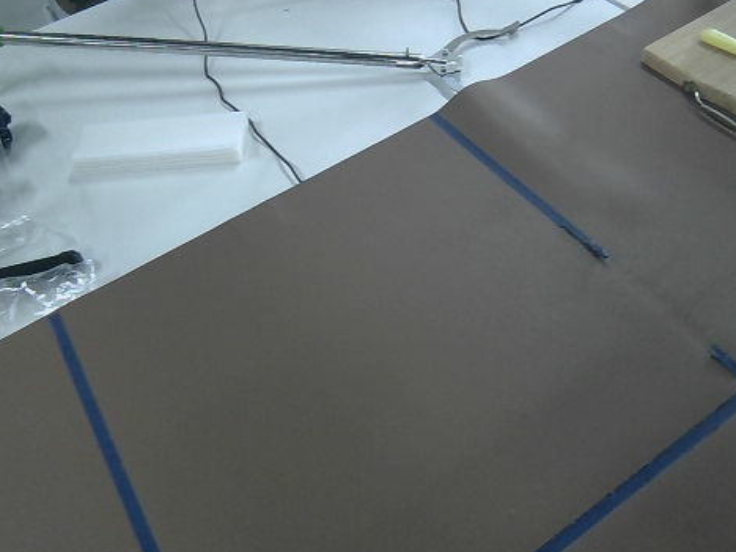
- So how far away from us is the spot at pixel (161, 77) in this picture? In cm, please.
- 103.0 centimeters
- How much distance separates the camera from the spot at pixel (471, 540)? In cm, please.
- 47.1 centimeters
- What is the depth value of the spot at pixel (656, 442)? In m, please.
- 0.493 meters
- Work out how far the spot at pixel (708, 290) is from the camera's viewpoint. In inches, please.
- 22.2 inches
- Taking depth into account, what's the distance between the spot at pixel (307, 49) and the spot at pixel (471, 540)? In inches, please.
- 27.3 inches
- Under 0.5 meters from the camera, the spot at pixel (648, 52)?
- no
